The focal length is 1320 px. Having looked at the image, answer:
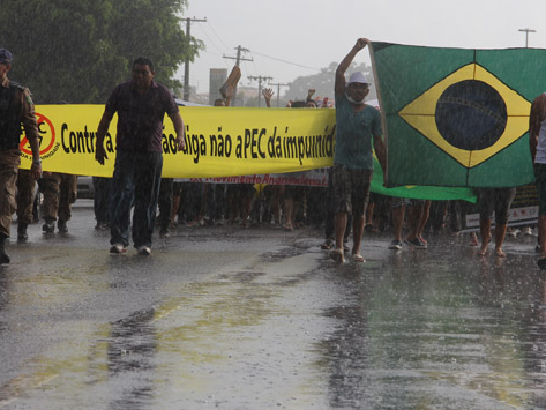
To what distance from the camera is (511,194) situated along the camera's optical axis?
14681mm

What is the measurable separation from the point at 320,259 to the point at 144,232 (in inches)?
68.6

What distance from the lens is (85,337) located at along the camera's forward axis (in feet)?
22.5

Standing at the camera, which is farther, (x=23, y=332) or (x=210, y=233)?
(x=210, y=233)

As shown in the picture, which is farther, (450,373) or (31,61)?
(31,61)

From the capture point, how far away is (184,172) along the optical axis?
18515 millimetres

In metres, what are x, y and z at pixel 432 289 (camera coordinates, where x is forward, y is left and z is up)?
(10.12, -1.22, -0.65)

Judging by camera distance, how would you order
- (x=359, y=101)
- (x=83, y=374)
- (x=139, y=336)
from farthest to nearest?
1. (x=359, y=101)
2. (x=139, y=336)
3. (x=83, y=374)

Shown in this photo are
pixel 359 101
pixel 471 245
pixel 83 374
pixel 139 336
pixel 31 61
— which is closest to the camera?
pixel 83 374

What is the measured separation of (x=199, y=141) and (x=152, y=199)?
5.73 m

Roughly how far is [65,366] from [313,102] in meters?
14.2

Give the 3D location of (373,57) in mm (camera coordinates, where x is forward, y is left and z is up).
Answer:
(14504, -1105, 1626)

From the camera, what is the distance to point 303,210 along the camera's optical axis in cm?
2108

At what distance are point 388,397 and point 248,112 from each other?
1365cm

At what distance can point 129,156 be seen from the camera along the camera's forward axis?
510 inches

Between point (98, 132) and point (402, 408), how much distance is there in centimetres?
825

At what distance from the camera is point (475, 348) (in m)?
6.89

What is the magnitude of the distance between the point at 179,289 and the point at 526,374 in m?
3.83

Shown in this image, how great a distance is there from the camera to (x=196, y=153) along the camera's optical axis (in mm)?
18610

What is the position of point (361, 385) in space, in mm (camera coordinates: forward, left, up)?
(5657, -382, -774)

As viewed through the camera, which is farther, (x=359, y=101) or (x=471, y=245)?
(x=471, y=245)

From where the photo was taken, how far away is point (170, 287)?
9.60 m

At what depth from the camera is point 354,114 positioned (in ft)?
41.8
